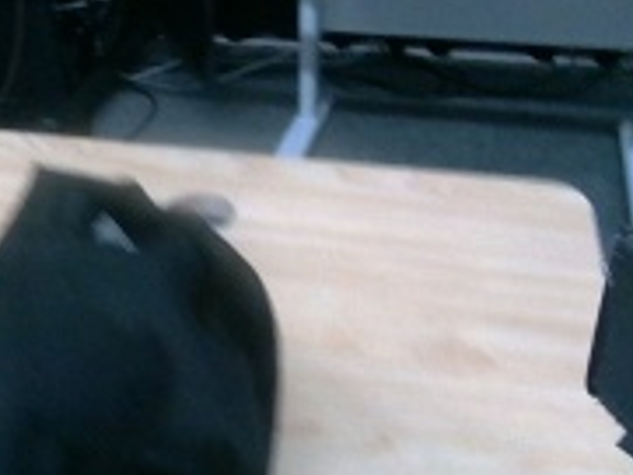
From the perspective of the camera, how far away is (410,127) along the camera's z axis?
6.381ft

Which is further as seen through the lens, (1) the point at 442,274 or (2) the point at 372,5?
(2) the point at 372,5

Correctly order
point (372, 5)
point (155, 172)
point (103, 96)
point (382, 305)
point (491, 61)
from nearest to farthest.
point (382, 305), point (155, 172), point (372, 5), point (103, 96), point (491, 61)

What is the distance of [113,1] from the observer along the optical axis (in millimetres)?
2019

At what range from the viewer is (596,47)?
5.642 ft

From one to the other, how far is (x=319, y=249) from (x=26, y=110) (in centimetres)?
148.7

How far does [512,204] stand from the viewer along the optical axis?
52.6cm

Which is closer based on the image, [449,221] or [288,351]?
[288,351]

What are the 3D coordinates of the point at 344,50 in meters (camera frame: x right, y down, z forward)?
(0.075, -0.548, 2.251)

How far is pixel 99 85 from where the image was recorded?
6.482 ft

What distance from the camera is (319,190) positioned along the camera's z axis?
1.757 ft

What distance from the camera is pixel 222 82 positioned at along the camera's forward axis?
2.15 metres

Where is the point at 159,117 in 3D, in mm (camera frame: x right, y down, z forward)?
(-421, -322, 1989)

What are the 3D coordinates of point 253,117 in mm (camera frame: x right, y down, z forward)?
(-169, -317, 1989)

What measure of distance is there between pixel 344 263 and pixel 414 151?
1.41 meters

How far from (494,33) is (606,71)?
604 mm

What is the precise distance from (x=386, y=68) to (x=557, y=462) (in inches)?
77.21

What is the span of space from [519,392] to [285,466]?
4.83 inches

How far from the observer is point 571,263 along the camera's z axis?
1.556 feet

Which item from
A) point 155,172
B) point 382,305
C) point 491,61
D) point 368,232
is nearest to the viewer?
point 382,305

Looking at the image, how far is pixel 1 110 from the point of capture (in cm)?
174.5

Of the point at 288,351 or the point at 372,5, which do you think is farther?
the point at 372,5

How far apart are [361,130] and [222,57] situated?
553 millimetres
